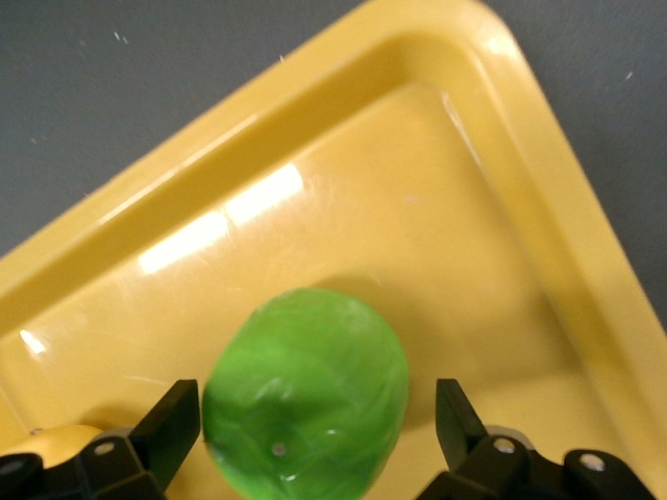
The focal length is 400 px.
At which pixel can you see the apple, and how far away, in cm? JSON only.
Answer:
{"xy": [306, 396], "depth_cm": 12.3}

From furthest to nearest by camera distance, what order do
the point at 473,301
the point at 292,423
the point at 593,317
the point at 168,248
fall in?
the point at 168,248 > the point at 473,301 > the point at 593,317 > the point at 292,423

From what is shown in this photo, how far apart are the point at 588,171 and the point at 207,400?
167 mm

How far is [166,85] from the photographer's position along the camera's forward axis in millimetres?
188

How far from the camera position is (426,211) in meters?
0.171

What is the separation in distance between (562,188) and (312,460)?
0.121m

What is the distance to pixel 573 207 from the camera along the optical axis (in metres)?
0.137

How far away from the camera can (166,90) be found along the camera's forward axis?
188mm

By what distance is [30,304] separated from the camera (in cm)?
20.6

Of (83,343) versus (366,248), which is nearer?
(366,248)

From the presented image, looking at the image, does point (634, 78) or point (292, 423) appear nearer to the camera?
point (292, 423)

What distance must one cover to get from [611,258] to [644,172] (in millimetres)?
46

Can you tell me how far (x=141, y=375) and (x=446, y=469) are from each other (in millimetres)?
159

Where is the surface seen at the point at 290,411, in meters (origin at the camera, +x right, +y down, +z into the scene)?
(-0.014, 0.049, 0.123)

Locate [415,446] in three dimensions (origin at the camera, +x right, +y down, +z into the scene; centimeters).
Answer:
(3.7, 9.1, 18.8)

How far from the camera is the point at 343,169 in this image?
0.568 ft

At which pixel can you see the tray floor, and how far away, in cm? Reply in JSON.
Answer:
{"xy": [438, 208], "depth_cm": 17.0}

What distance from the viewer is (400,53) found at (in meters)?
0.151

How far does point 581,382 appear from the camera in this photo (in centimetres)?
16.8
